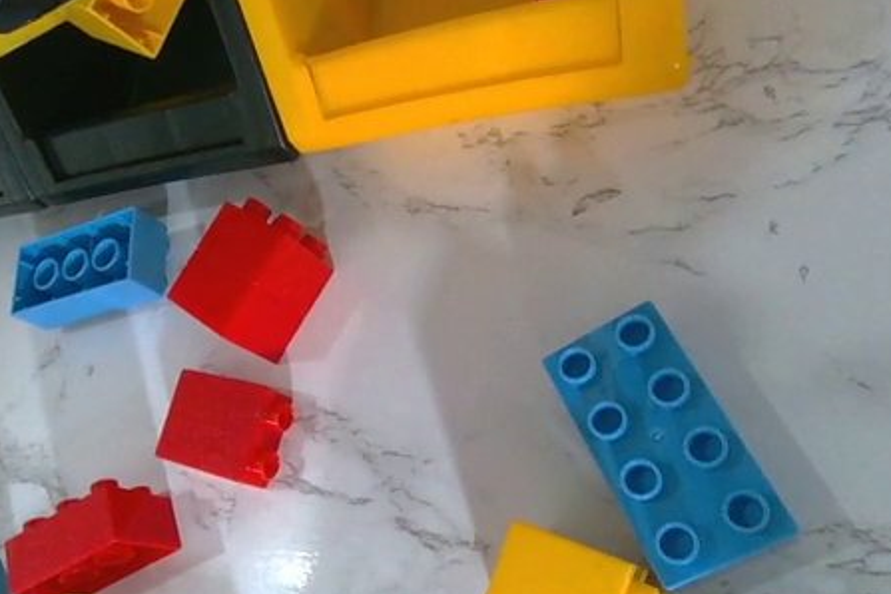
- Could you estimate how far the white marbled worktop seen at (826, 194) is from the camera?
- 20.2 cm
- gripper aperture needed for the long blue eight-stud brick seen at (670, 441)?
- 3.1 cm
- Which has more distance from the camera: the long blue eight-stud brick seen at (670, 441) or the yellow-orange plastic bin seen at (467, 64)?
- the yellow-orange plastic bin
